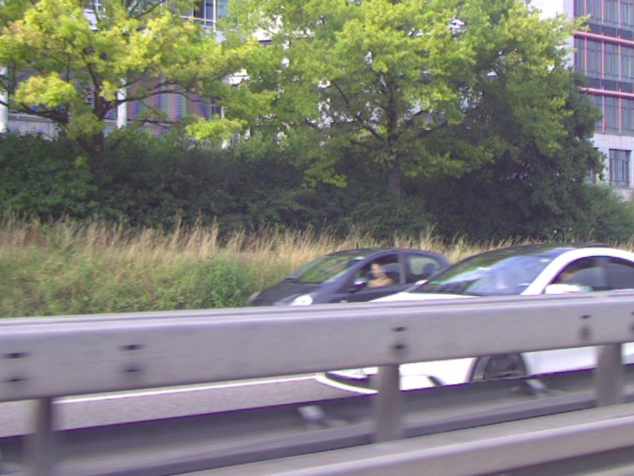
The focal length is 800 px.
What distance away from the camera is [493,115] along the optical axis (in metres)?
31.3

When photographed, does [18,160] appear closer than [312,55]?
Yes

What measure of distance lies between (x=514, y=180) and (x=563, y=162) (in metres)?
2.02

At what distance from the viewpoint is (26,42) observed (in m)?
17.9

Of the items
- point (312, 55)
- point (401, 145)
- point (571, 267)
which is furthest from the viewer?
point (401, 145)

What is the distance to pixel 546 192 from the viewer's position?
104 feet

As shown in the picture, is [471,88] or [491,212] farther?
[491,212]

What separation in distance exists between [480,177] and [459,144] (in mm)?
4650

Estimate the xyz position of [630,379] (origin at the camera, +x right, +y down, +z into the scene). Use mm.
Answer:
(1753, 762, 4621)

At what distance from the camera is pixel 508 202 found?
33161 mm

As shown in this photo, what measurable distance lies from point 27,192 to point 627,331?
62.7ft

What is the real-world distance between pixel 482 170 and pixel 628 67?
2377cm

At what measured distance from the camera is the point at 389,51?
2225cm

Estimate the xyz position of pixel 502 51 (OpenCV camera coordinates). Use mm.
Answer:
(5583, -5420, 24452)

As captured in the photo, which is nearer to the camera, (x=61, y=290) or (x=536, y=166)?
(x=61, y=290)

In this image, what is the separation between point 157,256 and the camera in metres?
17.3

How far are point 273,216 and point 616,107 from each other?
123ft

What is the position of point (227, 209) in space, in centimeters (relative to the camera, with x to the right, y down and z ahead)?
(-264, -81, 2337)

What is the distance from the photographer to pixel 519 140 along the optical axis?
107 feet

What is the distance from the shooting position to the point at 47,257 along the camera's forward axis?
1583 cm

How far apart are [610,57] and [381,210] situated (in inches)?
1350

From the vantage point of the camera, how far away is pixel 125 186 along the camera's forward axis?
72.5 ft

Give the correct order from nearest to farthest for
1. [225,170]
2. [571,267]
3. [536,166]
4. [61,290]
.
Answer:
1. [571,267]
2. [61,290]
3. [225,170]
4. [536,166]
